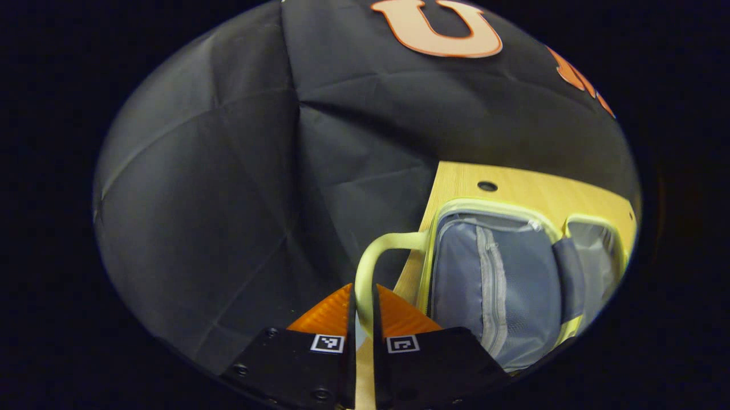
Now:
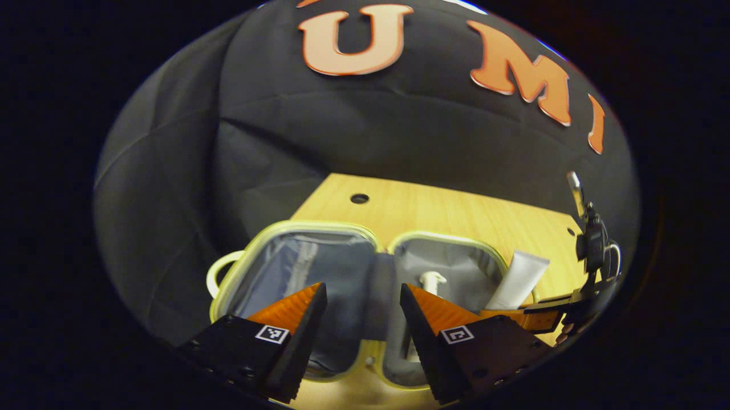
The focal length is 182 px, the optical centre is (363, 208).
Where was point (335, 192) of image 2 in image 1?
[457, 180]
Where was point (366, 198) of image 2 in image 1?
[492, 185]
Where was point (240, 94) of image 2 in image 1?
[326, 74]
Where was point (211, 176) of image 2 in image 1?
[296, 169]
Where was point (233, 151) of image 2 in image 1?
[322, 139]
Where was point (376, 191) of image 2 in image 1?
[497, 178]
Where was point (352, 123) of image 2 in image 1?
[471, 105]
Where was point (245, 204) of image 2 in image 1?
[339, 201]
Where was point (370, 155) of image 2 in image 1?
[488, 140]
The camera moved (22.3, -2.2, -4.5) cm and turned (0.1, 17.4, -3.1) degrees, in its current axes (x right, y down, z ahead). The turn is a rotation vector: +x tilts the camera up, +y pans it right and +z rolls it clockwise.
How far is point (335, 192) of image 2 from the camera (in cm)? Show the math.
Match in image 1: (457, 180)
Lens distortion: too large to triangulate
Estimated depth ≈ 59.5 cm
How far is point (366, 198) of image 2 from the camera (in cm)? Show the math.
Match in image 1: (492, 185)
Lens distortion: too large to triangulate
Estimated depth ≈ 56.9 cm
